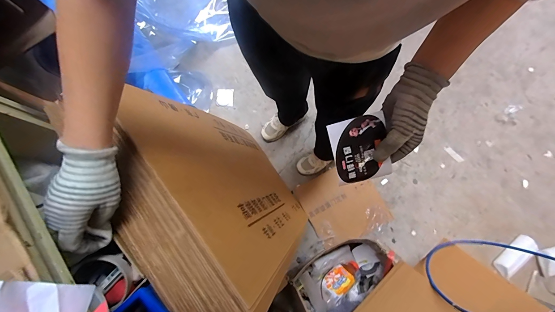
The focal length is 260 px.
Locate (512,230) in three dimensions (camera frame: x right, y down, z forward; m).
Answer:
(1.051, 0.335, 1.166)

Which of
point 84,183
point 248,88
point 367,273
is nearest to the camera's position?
point 84,183

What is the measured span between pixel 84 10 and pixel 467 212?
58.60 inches

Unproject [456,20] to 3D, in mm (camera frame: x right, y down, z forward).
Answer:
(233, -177, 340)

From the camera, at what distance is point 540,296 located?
1.112 m

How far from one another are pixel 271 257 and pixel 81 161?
35.9 centimetres

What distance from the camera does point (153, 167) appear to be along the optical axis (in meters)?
0.409

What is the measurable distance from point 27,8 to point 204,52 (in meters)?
1.109

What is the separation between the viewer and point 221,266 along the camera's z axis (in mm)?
377

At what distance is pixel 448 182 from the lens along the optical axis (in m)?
1.248

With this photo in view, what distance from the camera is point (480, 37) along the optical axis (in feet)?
1.105

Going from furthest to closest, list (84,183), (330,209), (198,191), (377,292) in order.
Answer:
(330,209) → (377,292) → (198,191) → (84,183)

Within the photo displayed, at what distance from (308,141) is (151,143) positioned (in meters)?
0.931

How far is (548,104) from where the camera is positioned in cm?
129.3

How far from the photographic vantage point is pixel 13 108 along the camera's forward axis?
35.9 centimetres

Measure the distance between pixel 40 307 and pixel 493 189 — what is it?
1.588 metres

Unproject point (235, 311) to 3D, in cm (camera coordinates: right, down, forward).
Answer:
(-5.7, 21.1, 35.3)

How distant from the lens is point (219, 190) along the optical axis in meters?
0.553

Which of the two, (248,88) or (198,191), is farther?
(248,88)

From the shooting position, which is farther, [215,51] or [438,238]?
[215,51]

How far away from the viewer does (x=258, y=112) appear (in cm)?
135.3

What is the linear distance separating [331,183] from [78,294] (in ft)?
3.728

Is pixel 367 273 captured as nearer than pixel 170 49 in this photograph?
Yes
